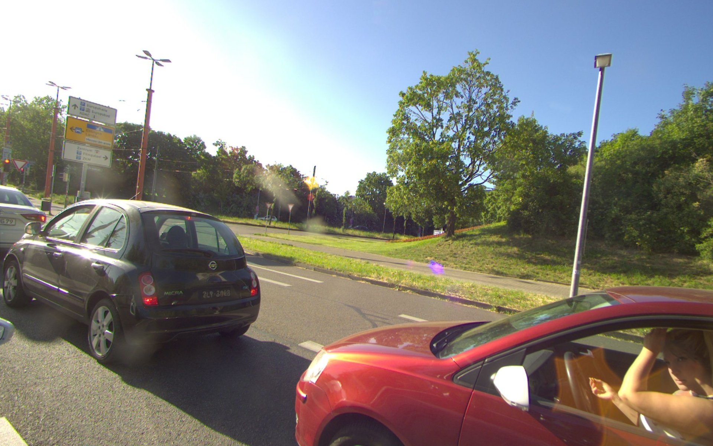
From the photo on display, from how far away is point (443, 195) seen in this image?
22.4m

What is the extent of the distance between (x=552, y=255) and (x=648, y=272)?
152 inches

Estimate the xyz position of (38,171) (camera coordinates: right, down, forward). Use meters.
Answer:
(-62.49, -11.64, 71.71)

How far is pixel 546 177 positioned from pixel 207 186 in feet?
217

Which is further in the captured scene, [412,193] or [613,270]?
[412,193]

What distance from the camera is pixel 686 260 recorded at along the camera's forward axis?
15.6m

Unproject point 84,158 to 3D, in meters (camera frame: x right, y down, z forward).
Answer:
(-14.95, -3.90, 20.04)

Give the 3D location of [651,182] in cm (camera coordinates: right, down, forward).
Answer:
(1524, -253, 1905)

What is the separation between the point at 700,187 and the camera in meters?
16.3

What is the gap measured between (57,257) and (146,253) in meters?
1.40

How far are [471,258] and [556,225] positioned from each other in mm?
4954

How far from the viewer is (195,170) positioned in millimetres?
66261

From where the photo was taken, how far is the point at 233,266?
4146mm

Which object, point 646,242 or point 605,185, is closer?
point 646,242

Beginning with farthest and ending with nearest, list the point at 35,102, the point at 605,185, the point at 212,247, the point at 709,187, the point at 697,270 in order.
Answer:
the point at 35,102 > the point at 605,185 > the point at 709,187 > the point at 697,270 > the point at 212,247

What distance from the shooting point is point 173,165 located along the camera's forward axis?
2508 inches

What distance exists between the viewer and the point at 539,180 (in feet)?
65.7

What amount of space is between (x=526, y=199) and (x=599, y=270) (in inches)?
284

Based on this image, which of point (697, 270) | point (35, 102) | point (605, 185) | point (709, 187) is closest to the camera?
point (697, 270)

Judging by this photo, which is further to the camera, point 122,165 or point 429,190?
point 122,165

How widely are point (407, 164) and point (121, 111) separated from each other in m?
17.0

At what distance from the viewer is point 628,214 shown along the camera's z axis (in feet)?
59.4

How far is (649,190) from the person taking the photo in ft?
60.0
